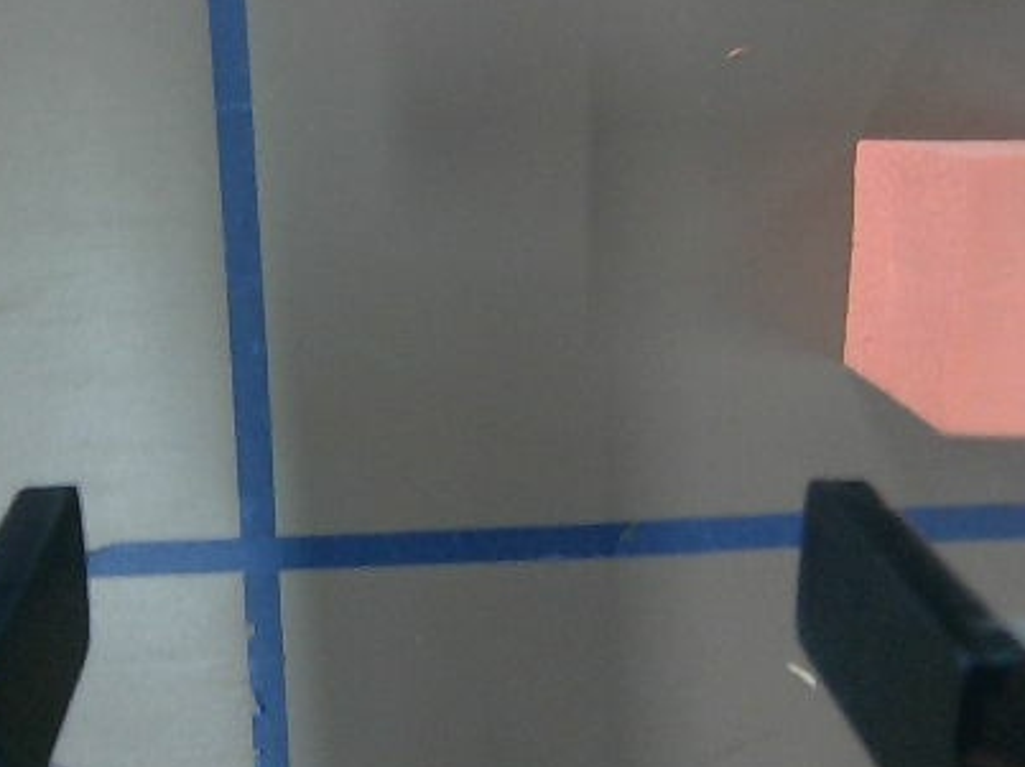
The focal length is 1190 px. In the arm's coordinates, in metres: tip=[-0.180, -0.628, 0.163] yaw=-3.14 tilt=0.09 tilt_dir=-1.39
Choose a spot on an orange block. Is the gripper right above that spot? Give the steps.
Orange block: at (1000, 263)
Spot straight below the gripper: (422, 299)
Error right in the image ≈ 0.122 m
Error up in the image ≈ 0.017 m
Image right, in the arm's axes = (cos(yaw), sin(yaw)) = (cos(-3.14), sin(-3.14)) = (-1.000, -0.002)
Image up, in the arm's axes = (-sin(yaw), cos(yaw)) = (0.002, -1.000)
Move = error right × image right + error up × image up = 0.122 × (-1.000, -0.002) + 0.017 × (0.002, -1.000) = (-0.122, -0.017) m
New position = tip + move = (-0.180, -0.628) + (-0.122, -0.017) = (-0.302, -0.645) m
Distance to move = √((-0.122)² + (-0.017)²) = 0.123 m
Lined up (within 0.02 m)? 0.123 ≥ 0.02, so no
